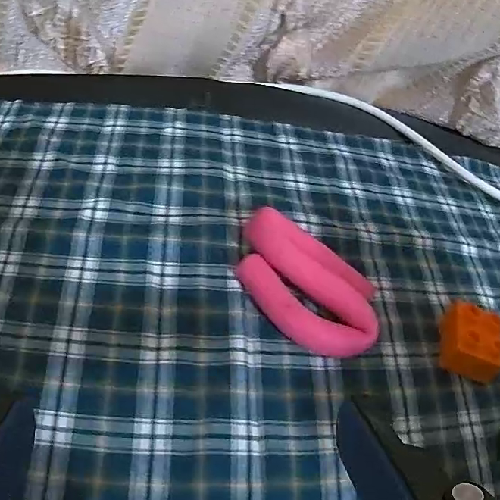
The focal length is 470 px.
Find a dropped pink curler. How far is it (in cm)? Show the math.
Position in the image: (288, 251)
Endpoints: (252, 247), (371, 344)
Span in pixels = sqrt((371 - 252)^2 + (344 - 247)^2) = 154 px
Physical span ≈ 7.0 cm
Distance from the camera = focal length * physical span / span in pixels = 470 * 7.0 / 154 = 21.4 cm
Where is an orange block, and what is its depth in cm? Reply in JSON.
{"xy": [473, 333], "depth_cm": 19.4}
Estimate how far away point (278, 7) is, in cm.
26.4
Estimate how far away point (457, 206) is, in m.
0.28
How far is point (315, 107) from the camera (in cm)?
32.3
